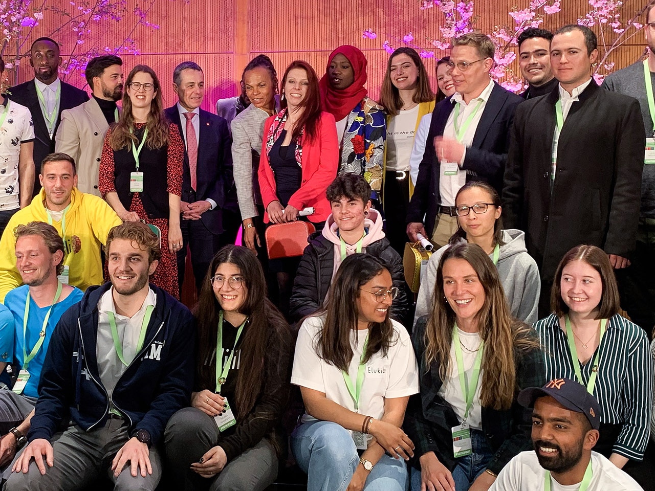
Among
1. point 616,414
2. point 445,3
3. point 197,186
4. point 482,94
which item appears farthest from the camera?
point 445,3

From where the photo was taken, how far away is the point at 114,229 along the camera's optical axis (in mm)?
3538

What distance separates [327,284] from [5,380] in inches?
58.9

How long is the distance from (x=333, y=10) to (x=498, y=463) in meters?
4.66

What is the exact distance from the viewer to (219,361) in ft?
11.3

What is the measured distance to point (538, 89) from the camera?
14.2 ft

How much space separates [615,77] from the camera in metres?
3.99

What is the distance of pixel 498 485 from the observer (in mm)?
2777

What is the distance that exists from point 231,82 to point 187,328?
3852 millimetres

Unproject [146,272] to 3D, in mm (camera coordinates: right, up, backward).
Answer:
(-739, -112, -3478)

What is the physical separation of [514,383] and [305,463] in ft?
2.79

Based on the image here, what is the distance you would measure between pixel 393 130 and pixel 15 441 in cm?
257

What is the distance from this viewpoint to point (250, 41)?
6.91 metres

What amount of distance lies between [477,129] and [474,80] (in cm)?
23

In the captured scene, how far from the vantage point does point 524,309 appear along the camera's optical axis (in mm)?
3625

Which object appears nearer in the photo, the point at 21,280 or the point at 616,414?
the point at 616,414

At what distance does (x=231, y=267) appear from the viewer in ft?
11.3

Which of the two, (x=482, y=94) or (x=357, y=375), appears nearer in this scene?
(x=357, y=375)

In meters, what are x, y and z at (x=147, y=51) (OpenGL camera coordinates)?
(-1.49, 1.61, -7.05)

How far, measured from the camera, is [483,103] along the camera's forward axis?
4098 mm

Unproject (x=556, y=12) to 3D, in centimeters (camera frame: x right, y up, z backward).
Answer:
(175, 179, -657)

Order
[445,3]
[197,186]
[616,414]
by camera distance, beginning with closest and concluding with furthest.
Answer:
1. [616,414]
2. [197,186]
3. [445,3]
